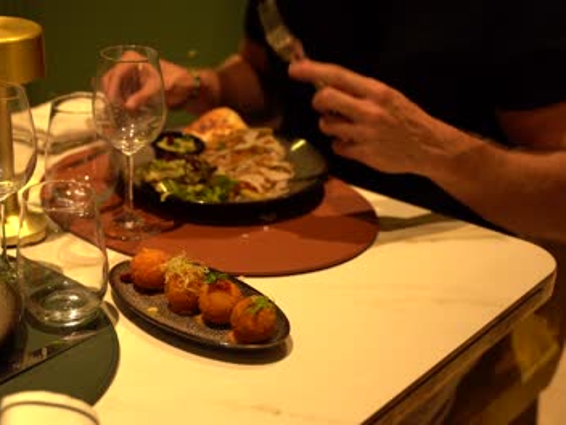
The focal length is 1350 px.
If you measured straight from the wine glass near (129, 121) to the dark ceramic plate near (258, 208) with a ruler, what would you get? Give it in cm. No need to be exact. Say it as you would aloud.
Answer:
Nineteen centimetres
Is the separation between the wine glass near (129, 121) and the camera under 400 centimetres? True or false?
Answer:
True
Is the separation between the dark ceramic plate near (258, 208) and the camera under 420 centimetres? True or false?
Answer:
True
